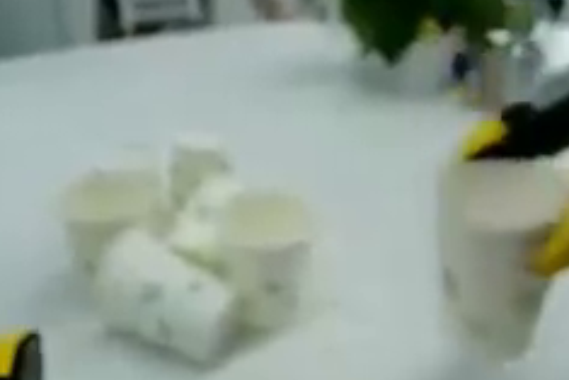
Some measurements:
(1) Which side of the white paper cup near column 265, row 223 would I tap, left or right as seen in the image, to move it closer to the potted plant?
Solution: Left.
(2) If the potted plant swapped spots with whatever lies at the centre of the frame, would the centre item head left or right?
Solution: Right.
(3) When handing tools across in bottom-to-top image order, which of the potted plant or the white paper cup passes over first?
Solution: The white paper cup.
